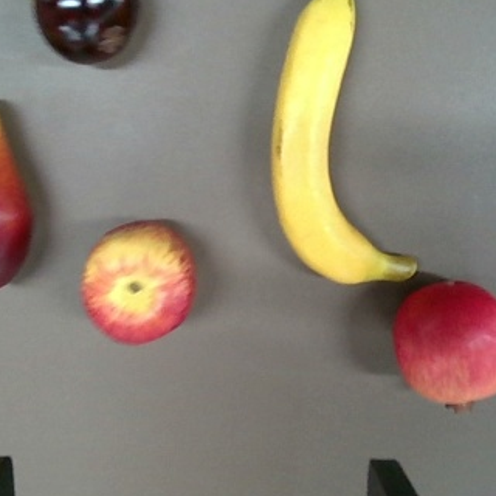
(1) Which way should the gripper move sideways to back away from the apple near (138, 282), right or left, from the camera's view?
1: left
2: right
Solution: 2
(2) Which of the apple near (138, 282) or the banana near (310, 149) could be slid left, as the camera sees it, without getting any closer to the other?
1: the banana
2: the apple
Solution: 2
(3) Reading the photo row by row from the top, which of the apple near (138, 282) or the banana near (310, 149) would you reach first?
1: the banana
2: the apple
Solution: 1
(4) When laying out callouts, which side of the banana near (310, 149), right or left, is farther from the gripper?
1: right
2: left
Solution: 1
